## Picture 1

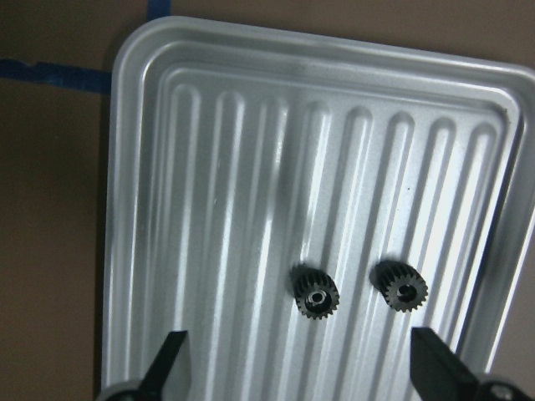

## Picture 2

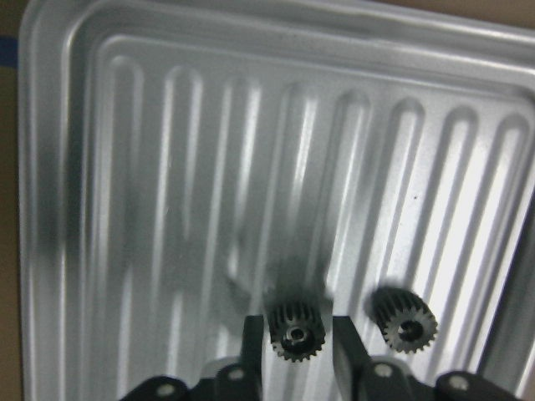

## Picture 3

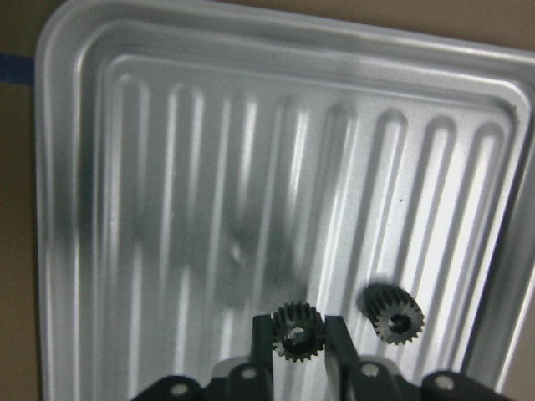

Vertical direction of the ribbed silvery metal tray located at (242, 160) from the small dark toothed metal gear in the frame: up
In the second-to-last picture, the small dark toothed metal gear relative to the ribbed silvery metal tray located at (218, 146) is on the right.
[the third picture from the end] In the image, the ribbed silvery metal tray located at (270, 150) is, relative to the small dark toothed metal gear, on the left.
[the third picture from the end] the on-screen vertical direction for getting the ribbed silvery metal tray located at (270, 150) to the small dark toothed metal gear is down
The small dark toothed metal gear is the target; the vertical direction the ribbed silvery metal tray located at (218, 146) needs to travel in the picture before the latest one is down.
